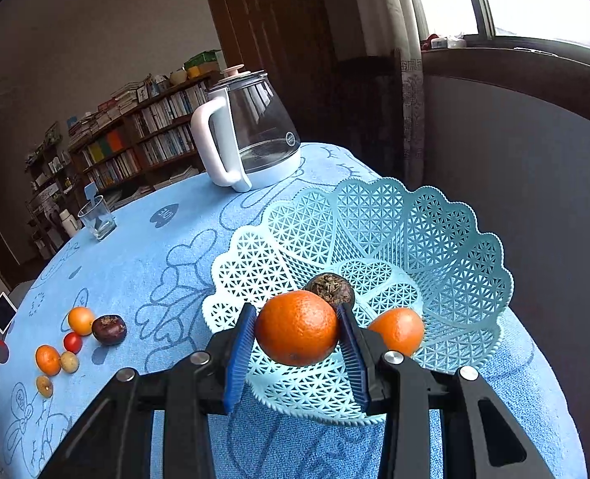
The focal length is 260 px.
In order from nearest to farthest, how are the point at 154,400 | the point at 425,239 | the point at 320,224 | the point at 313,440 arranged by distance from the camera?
the point at 154,400
the point at 313,440
the point at 425,239
the point at 320,224

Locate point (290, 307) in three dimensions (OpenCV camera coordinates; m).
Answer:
(-0.002, 0.029, 0.107)

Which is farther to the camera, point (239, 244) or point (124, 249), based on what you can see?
point (124, 249)

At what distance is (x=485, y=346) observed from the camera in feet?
0.323

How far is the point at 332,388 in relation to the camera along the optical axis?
0.449ft

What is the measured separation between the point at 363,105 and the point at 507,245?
1.013 meters

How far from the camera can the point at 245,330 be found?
3.87 inches

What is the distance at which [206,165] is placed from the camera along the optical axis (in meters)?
0.345

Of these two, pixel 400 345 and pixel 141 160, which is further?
pixel 141 160

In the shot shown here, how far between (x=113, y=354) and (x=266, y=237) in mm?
213

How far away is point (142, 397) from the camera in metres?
0.059

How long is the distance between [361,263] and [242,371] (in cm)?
17.4

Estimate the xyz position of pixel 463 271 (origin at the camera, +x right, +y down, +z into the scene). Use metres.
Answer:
(0.132, 0.024, 0.168)

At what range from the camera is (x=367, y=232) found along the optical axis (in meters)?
0.247

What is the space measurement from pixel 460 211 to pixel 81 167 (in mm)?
2845

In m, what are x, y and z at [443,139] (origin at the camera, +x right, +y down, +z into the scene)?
(0.596, -0.406, 0.849)

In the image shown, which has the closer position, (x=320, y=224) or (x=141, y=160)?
(x=320, y=224)

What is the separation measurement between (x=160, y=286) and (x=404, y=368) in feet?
0.934

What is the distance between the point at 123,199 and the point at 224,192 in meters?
2.269

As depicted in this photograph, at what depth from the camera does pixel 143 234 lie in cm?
39.2

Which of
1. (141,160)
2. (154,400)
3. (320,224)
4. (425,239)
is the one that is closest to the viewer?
(154,400)

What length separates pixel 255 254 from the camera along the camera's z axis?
0.749ft

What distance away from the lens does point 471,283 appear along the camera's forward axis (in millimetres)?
155
